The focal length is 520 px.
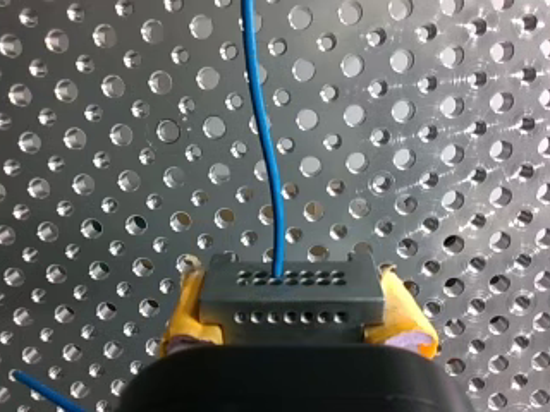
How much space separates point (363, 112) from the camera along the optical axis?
0.219m

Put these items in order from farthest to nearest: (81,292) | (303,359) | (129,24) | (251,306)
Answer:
(81,292), (129,24), (251,306), (303,359)

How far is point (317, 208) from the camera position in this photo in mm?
230

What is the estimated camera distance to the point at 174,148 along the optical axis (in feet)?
0.737

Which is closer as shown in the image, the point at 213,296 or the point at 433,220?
the point at 213,296

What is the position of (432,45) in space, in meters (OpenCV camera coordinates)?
(0.064, -0.065, 0.211)

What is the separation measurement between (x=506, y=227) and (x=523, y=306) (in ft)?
0.131

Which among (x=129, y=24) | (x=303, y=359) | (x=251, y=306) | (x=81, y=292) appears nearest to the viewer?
(x=303, y=359)

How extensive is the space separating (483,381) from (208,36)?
20.1 centimetres

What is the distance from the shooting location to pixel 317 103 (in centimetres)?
21.8

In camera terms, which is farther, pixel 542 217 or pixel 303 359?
pixel 542 217

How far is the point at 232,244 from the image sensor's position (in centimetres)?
23.3

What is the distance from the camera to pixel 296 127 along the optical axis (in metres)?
0.220

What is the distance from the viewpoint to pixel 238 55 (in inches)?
8.44

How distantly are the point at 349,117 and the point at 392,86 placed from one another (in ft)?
0.070

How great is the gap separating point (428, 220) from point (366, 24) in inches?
3.46

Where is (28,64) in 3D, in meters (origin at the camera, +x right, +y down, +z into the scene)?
(-0.102, -0.059, 0.219)

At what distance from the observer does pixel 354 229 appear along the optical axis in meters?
0.229

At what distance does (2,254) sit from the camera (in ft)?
0.782

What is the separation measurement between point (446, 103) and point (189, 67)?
10.8 cm

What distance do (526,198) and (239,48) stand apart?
0.138m

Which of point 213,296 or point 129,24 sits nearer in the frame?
point 213,296

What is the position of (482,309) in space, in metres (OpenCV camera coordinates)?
(0.095, 0.048, 0.236)
